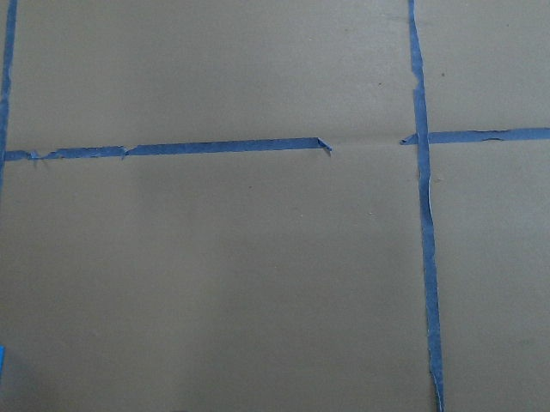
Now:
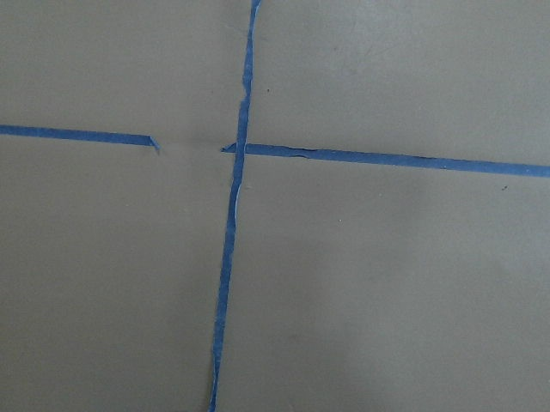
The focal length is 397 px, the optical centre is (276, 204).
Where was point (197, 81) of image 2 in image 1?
[361, 75]
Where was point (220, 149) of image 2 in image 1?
[399, 142]
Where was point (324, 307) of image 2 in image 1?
out of view
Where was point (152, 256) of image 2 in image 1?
[340, 269]
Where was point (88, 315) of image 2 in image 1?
[273, 348]
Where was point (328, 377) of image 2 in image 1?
out of view
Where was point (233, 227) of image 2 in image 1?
[429, 225]
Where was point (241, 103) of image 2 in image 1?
[415, 91]
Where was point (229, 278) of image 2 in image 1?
[435, 284]
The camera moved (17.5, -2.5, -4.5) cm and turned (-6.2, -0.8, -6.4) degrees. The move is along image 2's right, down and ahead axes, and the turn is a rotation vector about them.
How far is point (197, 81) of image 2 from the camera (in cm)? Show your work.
Match in image 1: (361, 75)
Lens distortion: small
Corrected for the turn = (361, 75) rotated by (6.2, 0.8, 6.4) degrees = (387, 36)
Disparity in x = 387 − 197 = 190 px
Pixels from centre = 387 − 276 = 111 px
Depth = (focal length × move right − pixels from centre × move ahead) / disparity = (397 × 17.5 − 111 × (-4.5)) / 190 = (6947.5 − (-499.5)) / 190 = 7447 / 190 = 39.2 cm
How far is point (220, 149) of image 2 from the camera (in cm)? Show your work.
Match in image 1: (399, 142)
Lens distortion: small
Corrected for the turn = (399, 142) rotated by (6.2, 0.8, 6.4) degrees = (417, 112)
Disparity in x = 417 − 220 = 197 px
Pixels from centre = 417 − 276 = 141 px
Depth = (focal length × move right − pixels from centre × move ahead) / disparity = (397 × 17.5 − 141 × (-4.5)) / 197 = (6947.5 − (-634.5)) / 197 = 7582 / 197 = 38.5 cm
